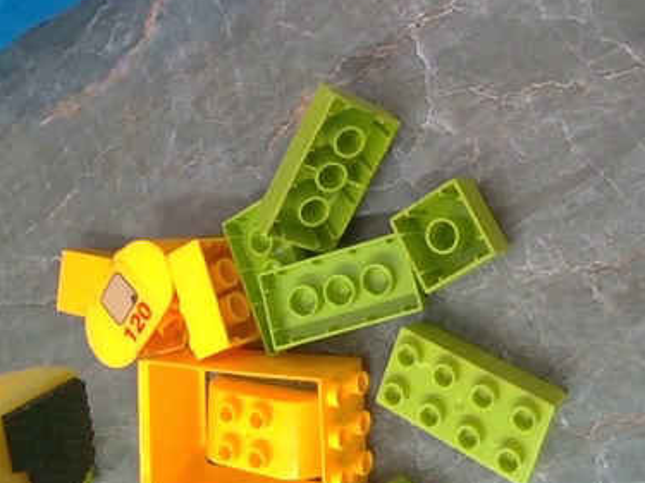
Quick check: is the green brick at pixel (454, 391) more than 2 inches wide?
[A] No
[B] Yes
[A] No
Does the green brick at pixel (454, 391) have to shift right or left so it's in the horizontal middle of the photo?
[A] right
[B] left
[B] left
